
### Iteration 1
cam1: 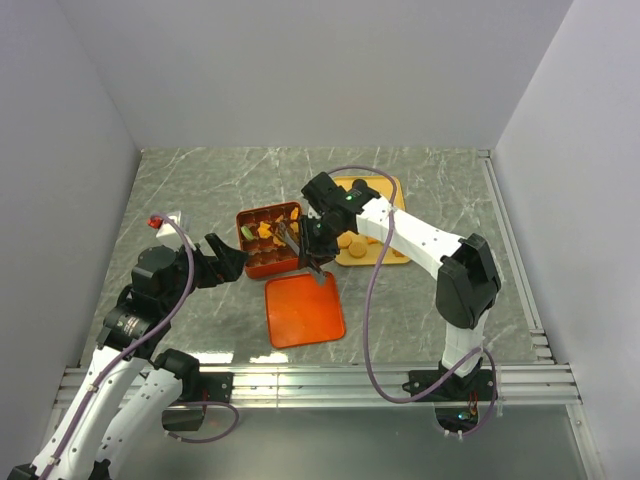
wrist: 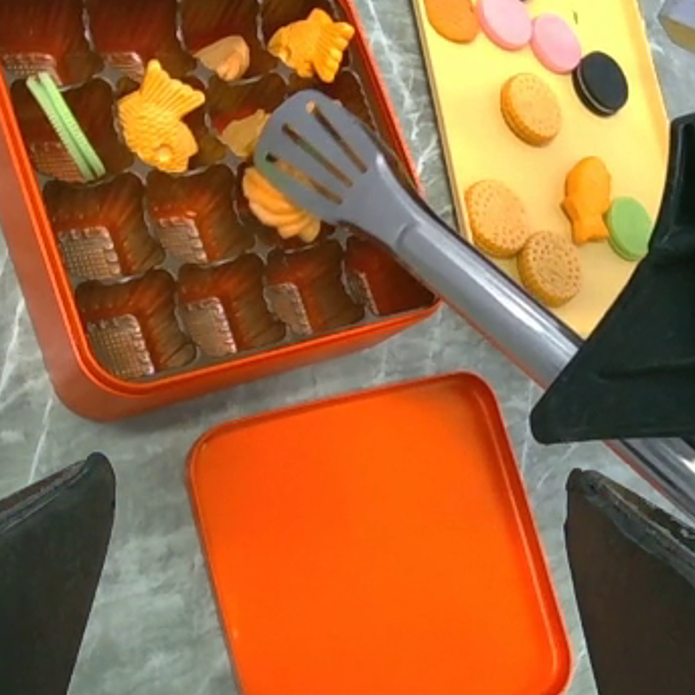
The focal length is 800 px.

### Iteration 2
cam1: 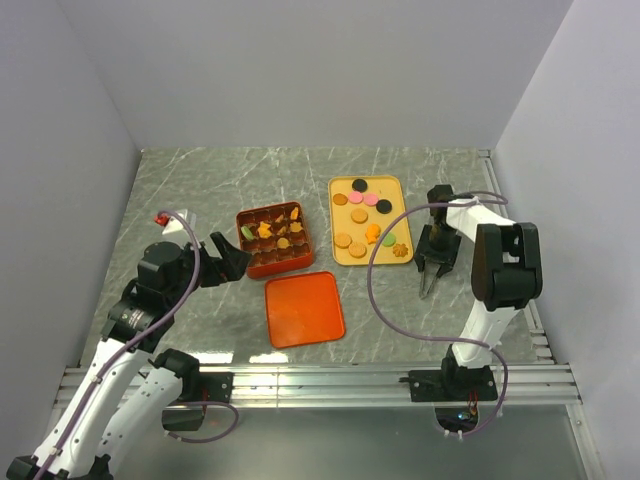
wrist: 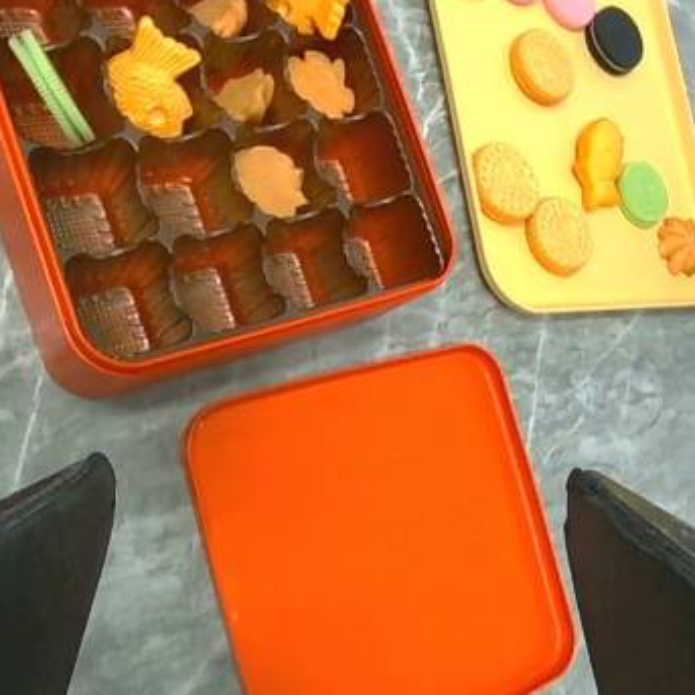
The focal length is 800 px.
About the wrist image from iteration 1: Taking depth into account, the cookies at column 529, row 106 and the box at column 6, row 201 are 34 centimetres apart.
